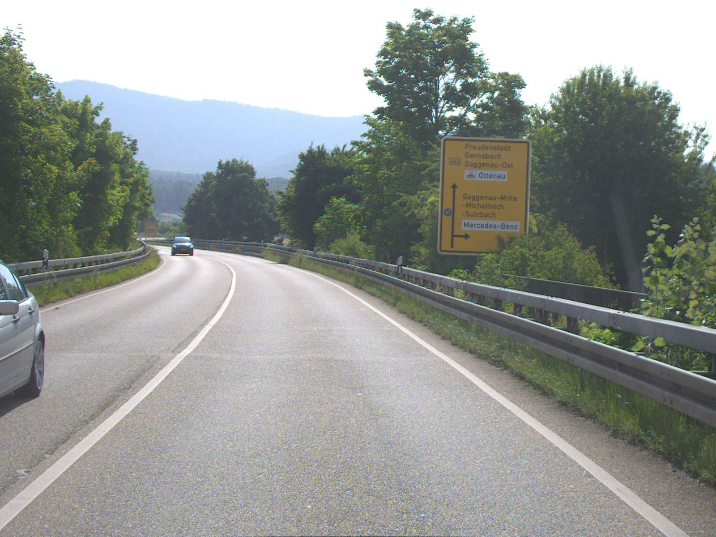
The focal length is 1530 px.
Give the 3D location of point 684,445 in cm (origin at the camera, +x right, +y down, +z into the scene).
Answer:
(230, 124, 1083)

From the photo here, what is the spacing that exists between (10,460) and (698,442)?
4.78 meters

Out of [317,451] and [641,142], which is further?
[641,142]

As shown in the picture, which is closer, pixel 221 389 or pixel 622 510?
pixel 622 510

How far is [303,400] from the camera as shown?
1488 cm

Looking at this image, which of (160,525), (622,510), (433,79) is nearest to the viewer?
(160,525)

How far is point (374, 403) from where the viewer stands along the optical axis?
14.7 meters

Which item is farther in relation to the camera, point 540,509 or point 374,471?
point 374,471

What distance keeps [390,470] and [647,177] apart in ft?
197

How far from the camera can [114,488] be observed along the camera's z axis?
9447mm

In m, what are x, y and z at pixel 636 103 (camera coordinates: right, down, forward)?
(12.51, -7.36, 68.92)

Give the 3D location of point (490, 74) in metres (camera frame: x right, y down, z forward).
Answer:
(5.03, -7.33, 58.27)

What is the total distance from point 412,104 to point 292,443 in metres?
46.2

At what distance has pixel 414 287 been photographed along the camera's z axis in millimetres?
38621

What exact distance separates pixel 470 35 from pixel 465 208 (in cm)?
2021

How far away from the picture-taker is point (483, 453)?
443 inches

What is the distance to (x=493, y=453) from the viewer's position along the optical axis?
11.3m

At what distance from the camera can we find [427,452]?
36.7 feet

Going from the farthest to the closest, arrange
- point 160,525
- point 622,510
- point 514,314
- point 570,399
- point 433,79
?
point 433,79, point 514,314, point 570,399, point 622,510, point 160,525

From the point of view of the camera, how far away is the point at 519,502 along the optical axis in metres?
9.18

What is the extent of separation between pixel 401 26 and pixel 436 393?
46300 millimetres

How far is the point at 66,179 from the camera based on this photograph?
4153 cm

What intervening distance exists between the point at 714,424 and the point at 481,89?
47.2m
